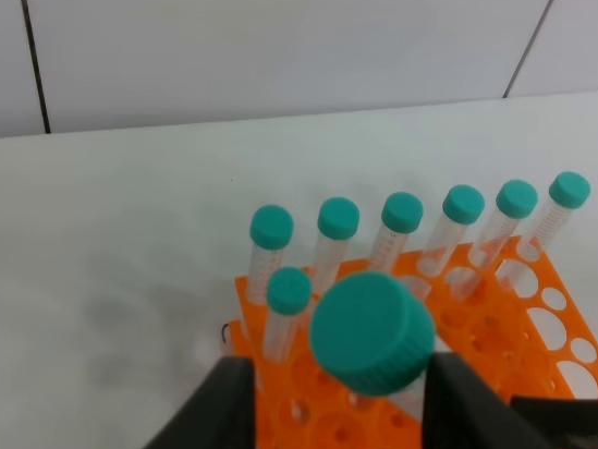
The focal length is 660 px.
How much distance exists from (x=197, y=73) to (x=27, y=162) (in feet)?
0.448

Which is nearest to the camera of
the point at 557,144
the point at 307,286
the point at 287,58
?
the point at 307,286

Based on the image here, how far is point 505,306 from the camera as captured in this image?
404 mm

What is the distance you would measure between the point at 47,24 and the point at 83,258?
0.153m

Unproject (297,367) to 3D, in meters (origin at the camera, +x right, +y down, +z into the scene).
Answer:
(-0.001, 0.078, 0.358)

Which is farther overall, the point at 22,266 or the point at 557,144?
the point at 557,144

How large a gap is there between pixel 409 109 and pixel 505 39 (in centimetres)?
9.8

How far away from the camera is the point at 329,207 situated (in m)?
0.335

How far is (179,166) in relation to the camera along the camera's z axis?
1.632 ft

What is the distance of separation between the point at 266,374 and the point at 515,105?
1.288 feet

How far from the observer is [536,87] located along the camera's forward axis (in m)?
0.625

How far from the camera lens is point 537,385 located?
15.31 inches

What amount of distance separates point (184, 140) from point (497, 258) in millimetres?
251

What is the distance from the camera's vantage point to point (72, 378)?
381 mm

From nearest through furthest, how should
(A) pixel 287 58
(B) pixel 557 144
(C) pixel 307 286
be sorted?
(C) pixel 307 286, (A) pixel 287 58, (B) pixel 557 144

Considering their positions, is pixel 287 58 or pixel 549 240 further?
pixel 287 58

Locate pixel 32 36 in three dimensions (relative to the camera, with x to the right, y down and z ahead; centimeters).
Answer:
(-17.3, -12.2, 44.2)

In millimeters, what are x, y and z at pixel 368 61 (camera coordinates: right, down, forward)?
(57, -132, 540)

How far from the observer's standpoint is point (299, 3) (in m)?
0.479

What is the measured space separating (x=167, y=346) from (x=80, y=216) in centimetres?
11.6

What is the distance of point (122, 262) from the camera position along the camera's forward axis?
0.436 metres

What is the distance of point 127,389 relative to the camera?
0.382 m
